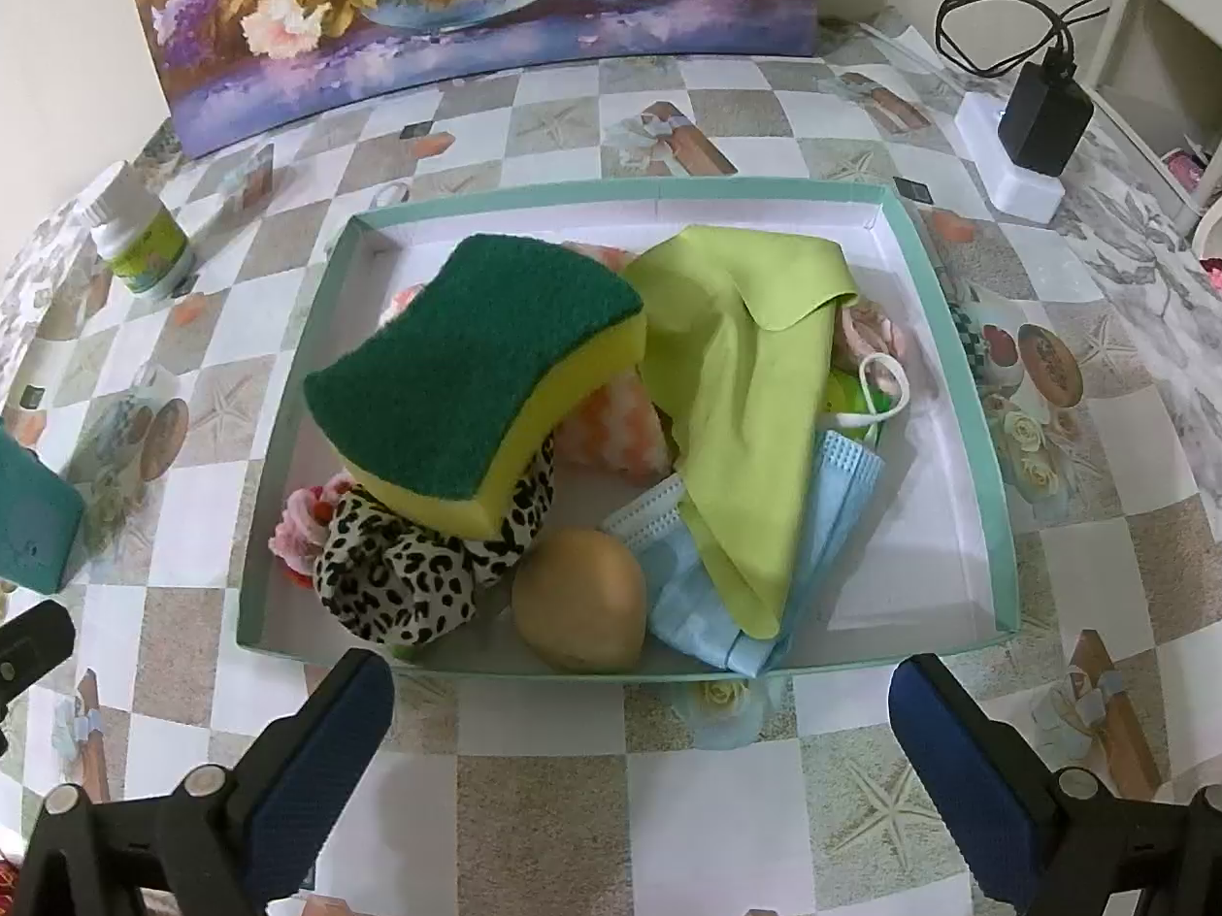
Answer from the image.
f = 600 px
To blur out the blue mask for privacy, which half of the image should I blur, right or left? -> right
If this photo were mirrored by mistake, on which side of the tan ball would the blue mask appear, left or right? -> left
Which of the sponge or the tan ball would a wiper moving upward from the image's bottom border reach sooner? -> the tan ball
